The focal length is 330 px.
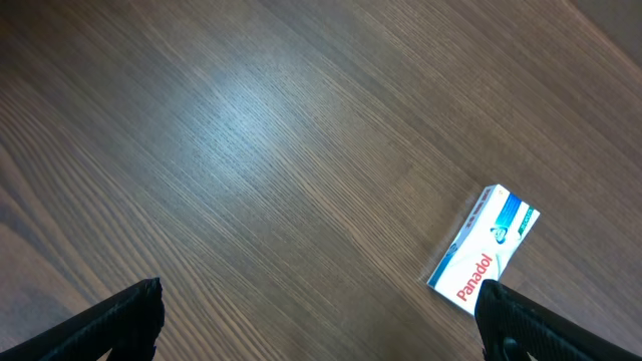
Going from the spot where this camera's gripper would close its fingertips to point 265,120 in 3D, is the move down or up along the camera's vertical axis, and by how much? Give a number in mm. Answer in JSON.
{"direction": "up", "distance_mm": 95}

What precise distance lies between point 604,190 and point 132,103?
50.8cm

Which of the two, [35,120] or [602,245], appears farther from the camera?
[602,245]

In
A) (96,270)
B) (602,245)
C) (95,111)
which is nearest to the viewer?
(96,270)

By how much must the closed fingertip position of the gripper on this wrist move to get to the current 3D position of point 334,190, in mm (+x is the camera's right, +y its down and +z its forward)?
(14, -24, 234)

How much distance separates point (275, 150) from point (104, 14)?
230mm

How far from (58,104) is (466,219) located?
1.399 ft

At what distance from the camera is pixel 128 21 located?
337 millimetres

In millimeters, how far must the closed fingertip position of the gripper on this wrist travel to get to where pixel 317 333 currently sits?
239

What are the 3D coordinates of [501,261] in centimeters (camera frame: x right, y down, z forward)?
(16.8, 7.5, 30.2)

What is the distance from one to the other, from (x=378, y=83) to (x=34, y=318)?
0.398m

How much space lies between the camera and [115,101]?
324mm

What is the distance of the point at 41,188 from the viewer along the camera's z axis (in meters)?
0.307

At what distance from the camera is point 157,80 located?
0.331 metres

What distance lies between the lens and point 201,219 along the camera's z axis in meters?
0.314

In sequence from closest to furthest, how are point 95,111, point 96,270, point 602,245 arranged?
point 96,270, point 95,111, point 602,245

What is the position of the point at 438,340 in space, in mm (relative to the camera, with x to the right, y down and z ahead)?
(115, 156, 315)

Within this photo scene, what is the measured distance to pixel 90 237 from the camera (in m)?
0.304

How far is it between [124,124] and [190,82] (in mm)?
76

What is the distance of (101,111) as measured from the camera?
0.322 metres

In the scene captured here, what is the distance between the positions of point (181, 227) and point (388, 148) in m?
0.221

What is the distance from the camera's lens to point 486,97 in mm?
357

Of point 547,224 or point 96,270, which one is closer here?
point 96,270

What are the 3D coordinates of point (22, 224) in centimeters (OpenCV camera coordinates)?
(-27.9, 4.1, 30.2)

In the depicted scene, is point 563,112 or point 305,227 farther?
point 563,112

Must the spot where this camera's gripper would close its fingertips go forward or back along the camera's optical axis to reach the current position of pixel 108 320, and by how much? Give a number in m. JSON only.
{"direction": "back", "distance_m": 0.023}

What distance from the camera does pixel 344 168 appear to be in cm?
33.3
